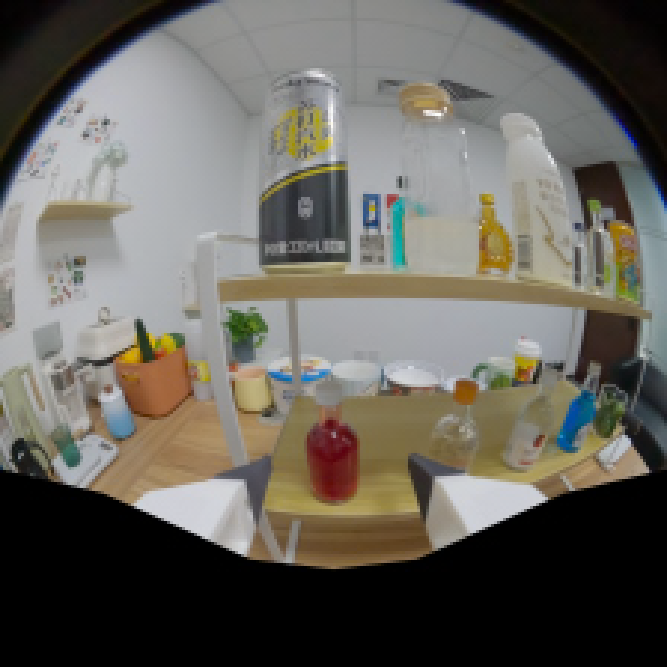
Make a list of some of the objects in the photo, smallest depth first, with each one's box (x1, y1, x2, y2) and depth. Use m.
1. black silver beverage can: [259, 68, 351, 274], 0.122 m
2. clear glass bottle: [399, 83, 479, 274], 0.125 m
3. clear glass bottle: [429, 378, 479, 473], 0.157 m
4. red liquid bottle: [307, 381, 357, 503], 0.158 m
5. clear glass bottle: [503, 366, 560, 470], 0.159 m
6. amber glass bottle: [479, 194, 515, 277], 0.224 m
7. orange basket: [113, 348, 191, 417], 0.500 m
8. yellow cup: [235, 366, 271, 411], 0.564 m
9. white bottle: [185, 319, 214, 402], 0.600 m
10. green potted plant: [223, 307, 268, 363], 1.296 m

